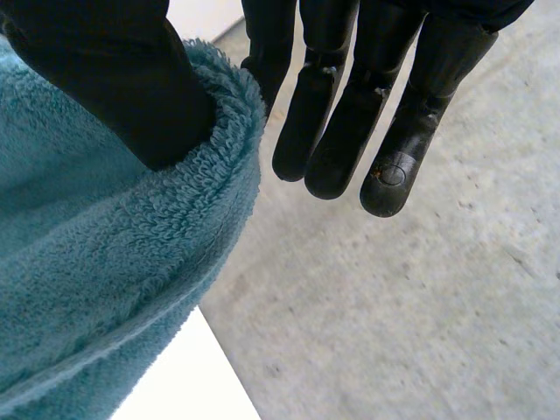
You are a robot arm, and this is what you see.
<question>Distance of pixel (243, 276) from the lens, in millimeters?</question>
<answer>751 millimeters</answer>
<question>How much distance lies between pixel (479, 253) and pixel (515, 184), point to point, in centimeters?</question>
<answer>15.2 centimeters</answer>
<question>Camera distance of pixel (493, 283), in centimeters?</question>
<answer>61.8 centimeters</answer>
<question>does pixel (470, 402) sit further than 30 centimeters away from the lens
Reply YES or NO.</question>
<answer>YES</answer>
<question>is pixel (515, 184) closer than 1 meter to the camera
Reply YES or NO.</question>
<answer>YES</answer>
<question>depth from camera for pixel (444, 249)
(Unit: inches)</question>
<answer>25.8 inches</answer>
